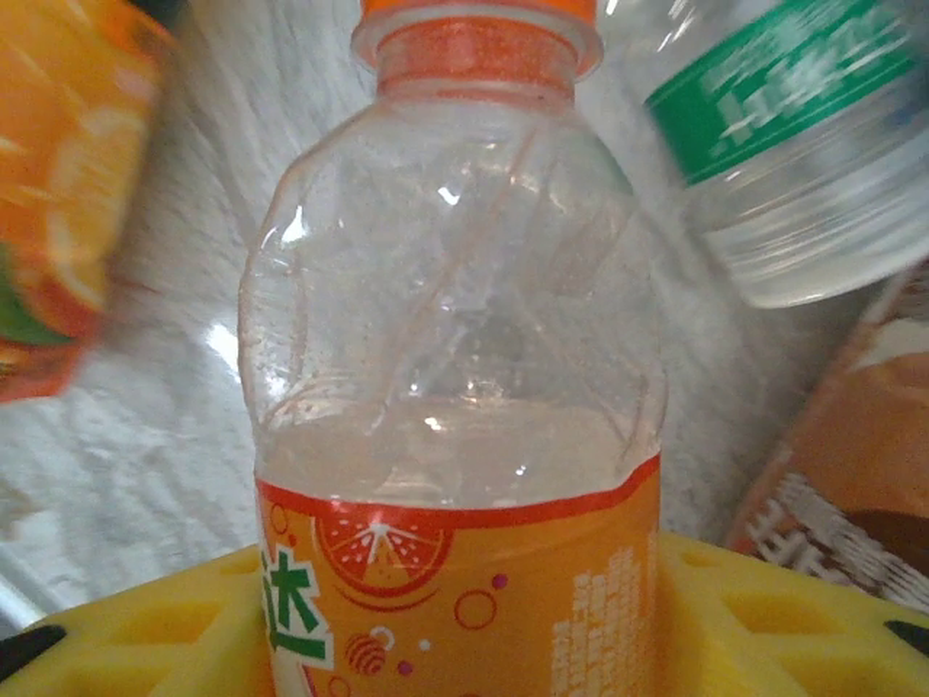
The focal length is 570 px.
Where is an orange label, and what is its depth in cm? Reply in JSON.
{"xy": [527, 601], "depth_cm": 5.6}
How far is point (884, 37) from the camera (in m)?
0.086
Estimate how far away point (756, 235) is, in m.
0.101
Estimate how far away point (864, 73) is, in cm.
8.6
